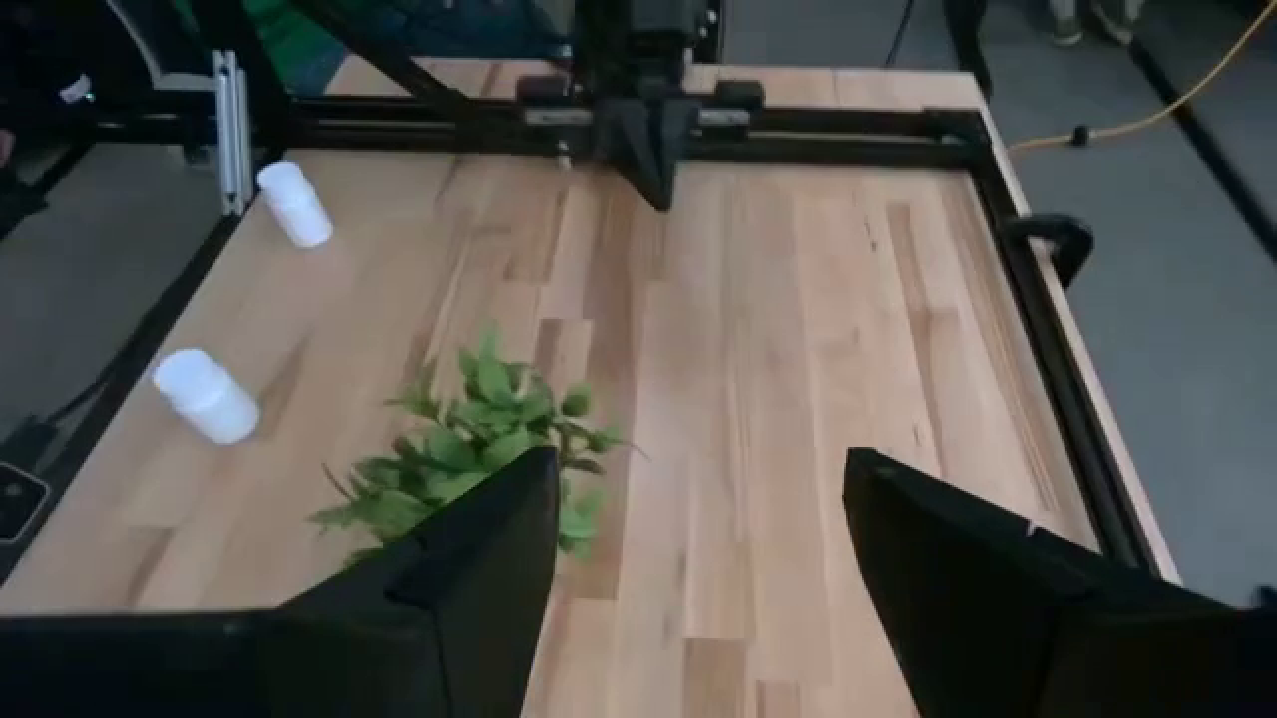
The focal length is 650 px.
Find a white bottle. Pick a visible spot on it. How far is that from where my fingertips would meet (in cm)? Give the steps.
Where the fingertips would meet: at (713, 472), depth ≈ 10.9 cm
White bottle: at (210, 399), depth ≈ 44.6 cm
Forward = object depth − fingertip depth = 44.6 − 10.9 = 33.7 cm
Right of the fingertips ≈ -31.6 cm
Down from the fingertips ≈ 0.8 cm
Distance = √(forward² + right² + down²) = √(33.7² + (-31.6)² + 0.8²) = 46.2 cm
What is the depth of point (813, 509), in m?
0.44
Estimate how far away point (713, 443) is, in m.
0.47
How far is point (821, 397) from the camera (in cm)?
49.3
